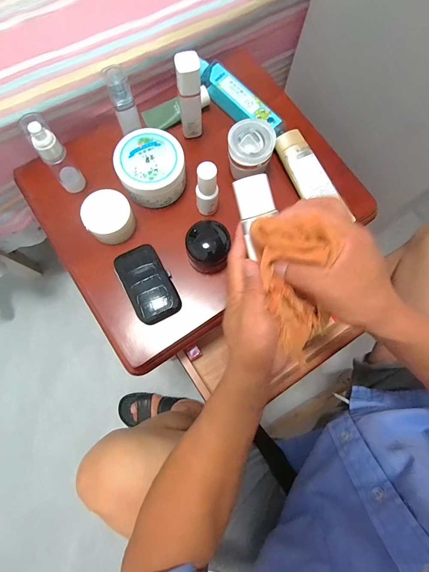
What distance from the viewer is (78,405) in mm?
850

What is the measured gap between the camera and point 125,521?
0.356 metres

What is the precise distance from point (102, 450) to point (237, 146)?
44.0cm

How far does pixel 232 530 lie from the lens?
0.381m

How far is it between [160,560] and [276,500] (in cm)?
20.1

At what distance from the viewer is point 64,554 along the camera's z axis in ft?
2.499

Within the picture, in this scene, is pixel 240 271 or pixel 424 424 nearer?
pixel 240 271

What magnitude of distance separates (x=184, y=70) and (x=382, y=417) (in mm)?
491

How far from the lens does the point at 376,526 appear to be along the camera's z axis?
9.65 inches

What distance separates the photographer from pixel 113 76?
0.364 m

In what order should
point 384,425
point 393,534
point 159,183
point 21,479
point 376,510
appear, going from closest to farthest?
1. point 393,534
2. point 376,510
3. point 384,425
4. point 159,183
5. point 21,479

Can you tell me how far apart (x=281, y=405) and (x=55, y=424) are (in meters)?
0.618

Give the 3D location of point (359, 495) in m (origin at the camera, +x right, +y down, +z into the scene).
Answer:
(0.137, 0.197, 0.280)

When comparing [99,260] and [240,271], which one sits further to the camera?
[99,260]

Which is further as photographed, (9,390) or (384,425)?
(9,390)

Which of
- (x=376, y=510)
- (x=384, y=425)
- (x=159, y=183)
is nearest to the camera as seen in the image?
(x=376, y=510)

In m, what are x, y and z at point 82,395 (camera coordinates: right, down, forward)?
(-0.385, 0.319, 0.866)

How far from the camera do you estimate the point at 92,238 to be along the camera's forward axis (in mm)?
431

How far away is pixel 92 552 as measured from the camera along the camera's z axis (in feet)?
2.585

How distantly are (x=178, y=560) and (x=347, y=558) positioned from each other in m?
0.157

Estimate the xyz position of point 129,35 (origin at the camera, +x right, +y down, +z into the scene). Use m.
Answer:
(-0.157, -0.465, 0.551)

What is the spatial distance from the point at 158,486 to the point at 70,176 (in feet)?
1.389

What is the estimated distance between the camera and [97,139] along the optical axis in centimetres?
49.7
